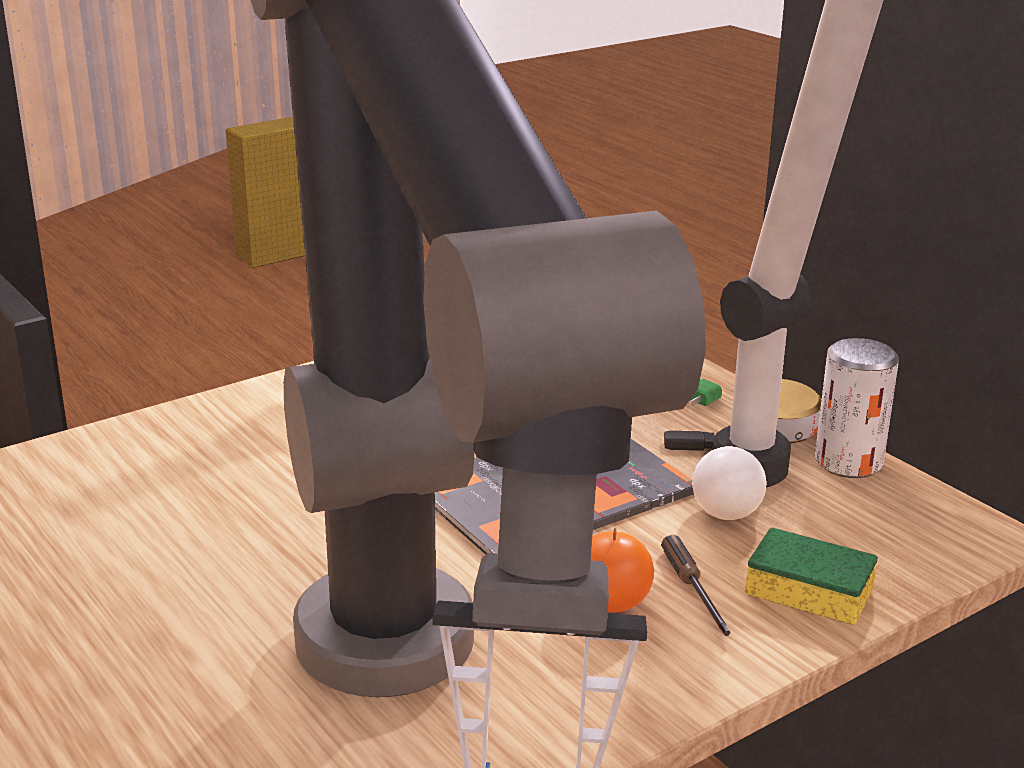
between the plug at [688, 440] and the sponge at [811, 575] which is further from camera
The plug
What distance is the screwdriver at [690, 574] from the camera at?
Around 1.18 meters
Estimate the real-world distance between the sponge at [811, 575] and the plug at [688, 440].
Around 0.27 meters
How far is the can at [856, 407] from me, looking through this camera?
Around 1.31 meters
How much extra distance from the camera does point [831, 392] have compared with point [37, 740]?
Around 0.32 meters
